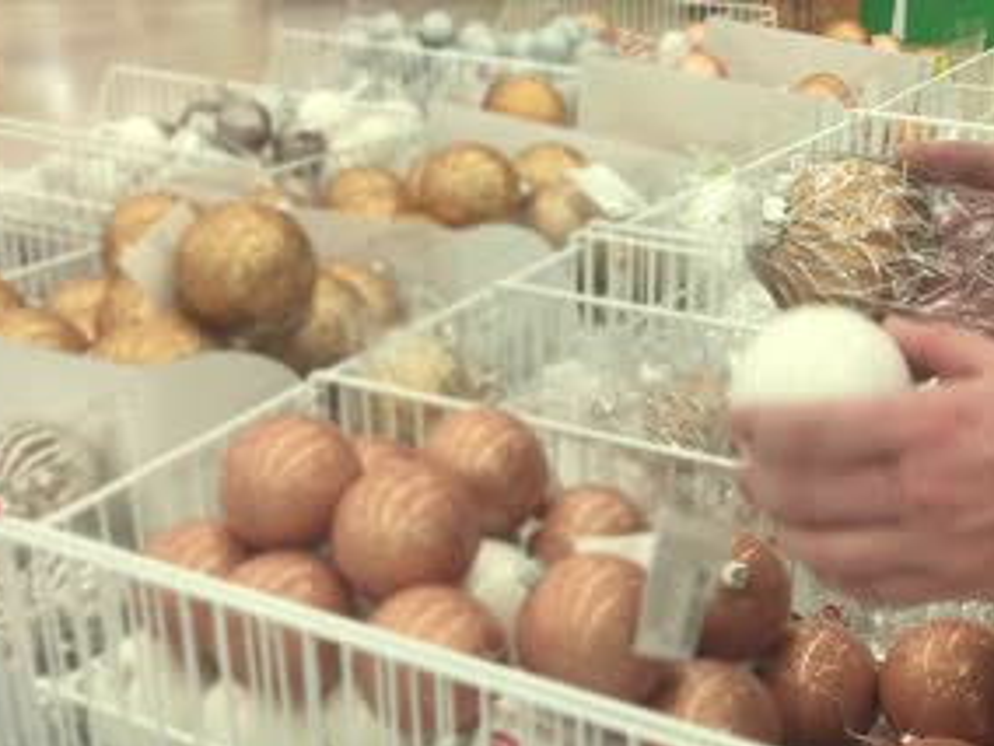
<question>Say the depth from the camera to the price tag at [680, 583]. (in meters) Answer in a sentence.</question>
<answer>The price tag at [680, 583] appears at a camera distance of 1.1 m.</answer>
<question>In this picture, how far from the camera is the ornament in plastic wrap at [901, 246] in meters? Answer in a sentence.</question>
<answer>In this image, the depth of the ornament in plastic wrap at [901, 246] is roughly 1.3 m.</answer>
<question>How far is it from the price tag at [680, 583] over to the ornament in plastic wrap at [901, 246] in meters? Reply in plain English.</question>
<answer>Straight-line distance, the price tag at [680, 583] to the ornament in plastic wrap at [901, 246]: 0.2 m.</answer>
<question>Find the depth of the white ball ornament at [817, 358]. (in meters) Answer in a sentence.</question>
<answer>The estimated depth of the white ball ornament at [817, 358] from the camera is 1.0 m.</answer>
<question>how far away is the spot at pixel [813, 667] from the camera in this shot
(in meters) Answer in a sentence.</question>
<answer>The distance between the lens and the spot at pixel [813, 667] is 1.2 m.</answer>
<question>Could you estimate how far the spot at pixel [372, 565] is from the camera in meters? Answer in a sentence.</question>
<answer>Along the camera's viewing axis, the spot at pixel [372, 565] is 1.2 m out.</answer>
